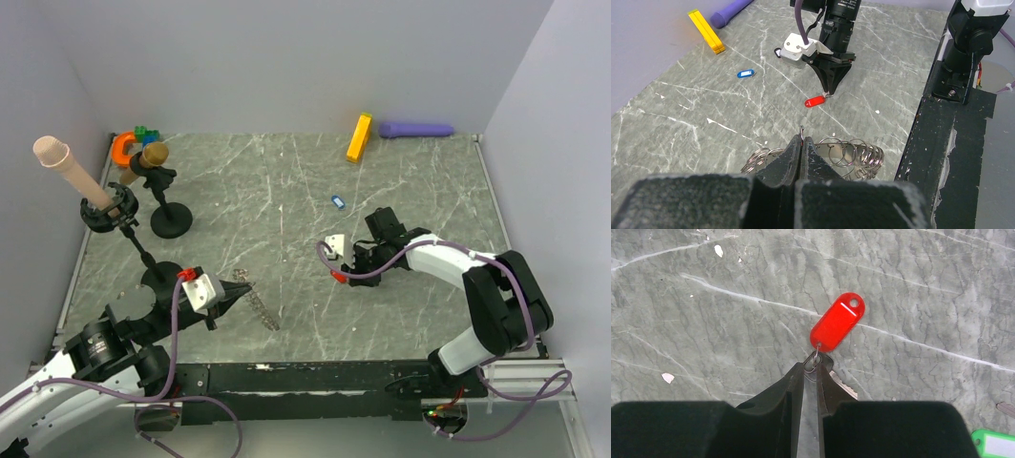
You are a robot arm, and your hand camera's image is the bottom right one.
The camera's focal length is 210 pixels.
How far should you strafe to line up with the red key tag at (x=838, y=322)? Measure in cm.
Right: 2.1 centimeters
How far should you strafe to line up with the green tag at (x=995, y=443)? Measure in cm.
Right: 15.5 centimeters
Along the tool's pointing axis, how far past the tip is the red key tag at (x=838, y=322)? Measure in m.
0.023 meters
